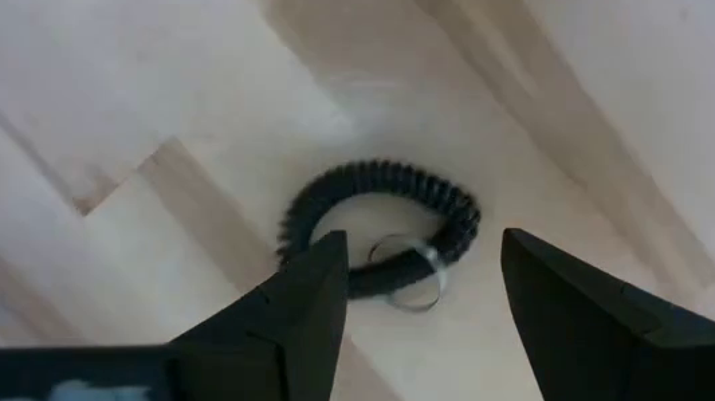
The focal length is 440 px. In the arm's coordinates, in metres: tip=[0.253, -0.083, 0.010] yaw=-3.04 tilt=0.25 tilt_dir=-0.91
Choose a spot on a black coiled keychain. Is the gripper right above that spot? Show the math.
Black coiled keychain: pixel (381, 213)
Going straight down, the gripper lands at: (436, 237)
Gap right in the picture ≈ -0.016 m
Gap up in the picture ≈ 0.006 m
Picture right, in the arm's axes = (cos(yaw), sin(yaw)) = (cos(-3.04), sin(-3.04)) = (-0.995, -0.101)
Picture up, in the arm's axes = (-sin(yaw), cos(yaw)) = (0.101, -0.995)
Move = gap right × picture right + gap up × picture up = -0.016 × (-0.995, -0.101) + 0.006 × (0.101, -0.995) = (0.017, -0.004) m
New position = tip + move = (0.253, -0.083) + (0.017, -0.004) = (0.270, -0.087) m
Distance to move = √(0.017² + (-0.004)²) = 0.017 m
Lined up (within 0.02 m)? 0.017 < 0.02, so yes
